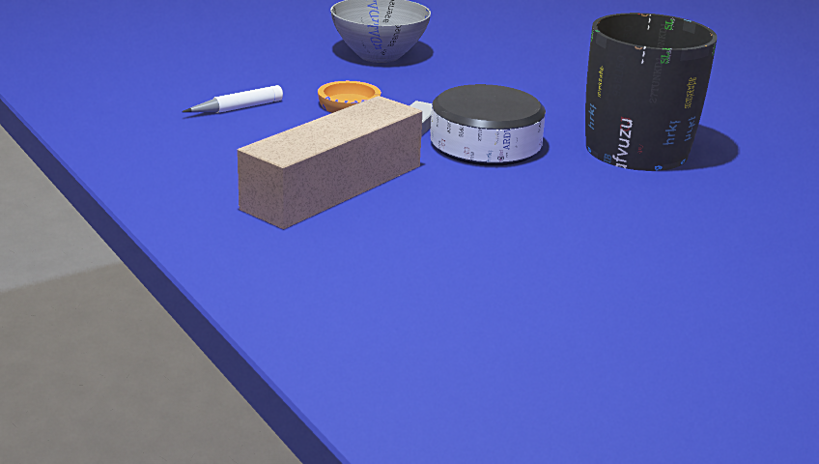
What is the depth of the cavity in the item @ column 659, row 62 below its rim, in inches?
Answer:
3.6
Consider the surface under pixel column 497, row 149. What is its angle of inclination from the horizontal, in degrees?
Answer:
90
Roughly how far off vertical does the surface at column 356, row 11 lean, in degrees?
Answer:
22
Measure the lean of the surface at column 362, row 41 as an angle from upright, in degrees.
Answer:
30
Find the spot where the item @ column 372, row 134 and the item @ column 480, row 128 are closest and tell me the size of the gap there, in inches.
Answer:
1.0
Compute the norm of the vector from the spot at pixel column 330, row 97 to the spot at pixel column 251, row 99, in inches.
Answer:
2.6
